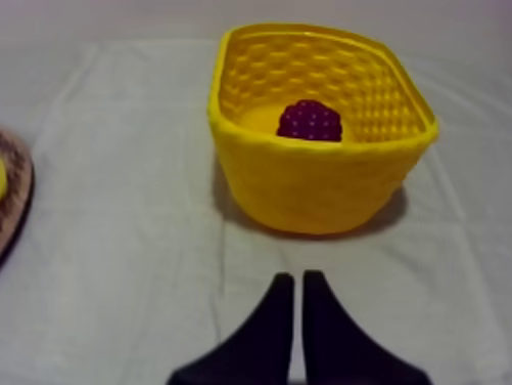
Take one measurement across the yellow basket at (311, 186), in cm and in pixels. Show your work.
Real span: about 15.9 cm
Opposite edges: (209, 115), (426, 146)
Span in pixels = sqrt((426 - 209)^2 + (146 - 115)^2) = 219 px
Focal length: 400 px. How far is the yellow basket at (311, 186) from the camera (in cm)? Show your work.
Distance = focal length * real span / span in pixels = 400 * 15.9 / 219 = 29.0 cm
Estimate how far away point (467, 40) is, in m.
0.633
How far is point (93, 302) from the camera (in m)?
0.262
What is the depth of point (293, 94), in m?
0.458
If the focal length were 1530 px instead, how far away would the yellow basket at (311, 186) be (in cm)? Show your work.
Distance = focal length * real span / span in pixels = 1530 * 15.9 / 219 = 111.1 cm
